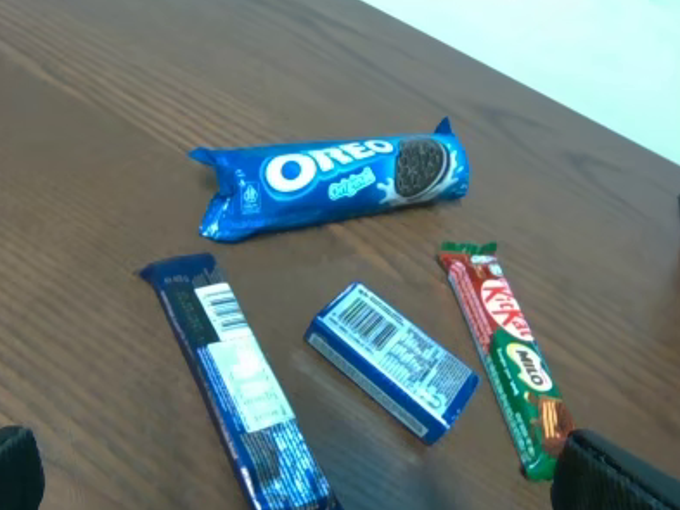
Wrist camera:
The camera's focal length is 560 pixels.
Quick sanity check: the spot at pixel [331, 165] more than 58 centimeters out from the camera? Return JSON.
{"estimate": false}
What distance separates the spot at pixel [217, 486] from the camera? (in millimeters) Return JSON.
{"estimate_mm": 214}
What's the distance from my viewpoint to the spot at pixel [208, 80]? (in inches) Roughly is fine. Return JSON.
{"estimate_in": 16}
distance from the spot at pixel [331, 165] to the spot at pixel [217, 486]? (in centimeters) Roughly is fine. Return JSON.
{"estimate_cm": 17}
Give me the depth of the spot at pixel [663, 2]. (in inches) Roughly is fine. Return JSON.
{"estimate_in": 21}
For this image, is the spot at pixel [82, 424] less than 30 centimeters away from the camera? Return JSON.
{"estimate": true}
